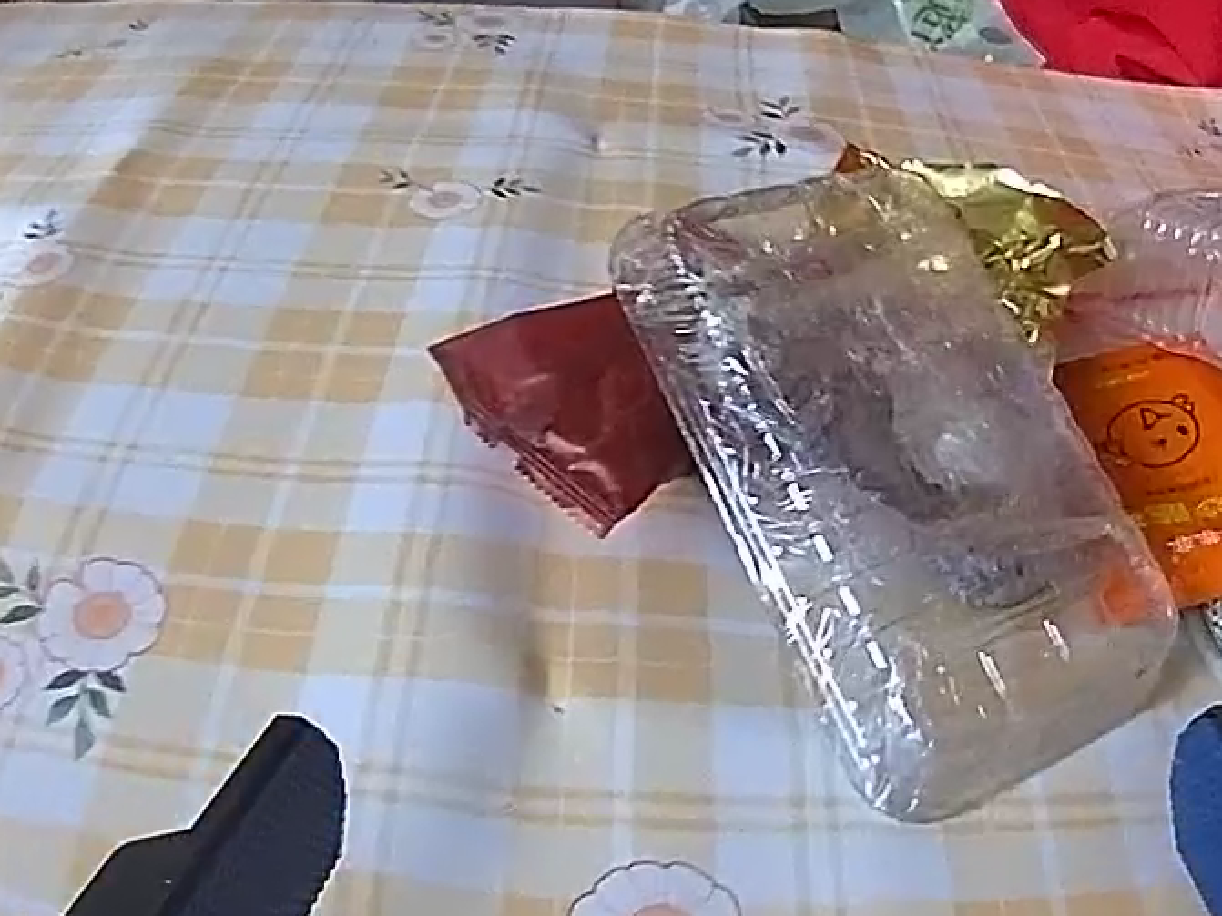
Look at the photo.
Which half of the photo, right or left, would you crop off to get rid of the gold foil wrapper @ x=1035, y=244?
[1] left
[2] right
2
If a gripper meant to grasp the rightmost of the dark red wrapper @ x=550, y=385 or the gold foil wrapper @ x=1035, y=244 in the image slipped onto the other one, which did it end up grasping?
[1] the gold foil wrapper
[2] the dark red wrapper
2
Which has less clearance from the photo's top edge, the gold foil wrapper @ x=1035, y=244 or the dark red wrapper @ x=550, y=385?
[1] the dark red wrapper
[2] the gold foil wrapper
2
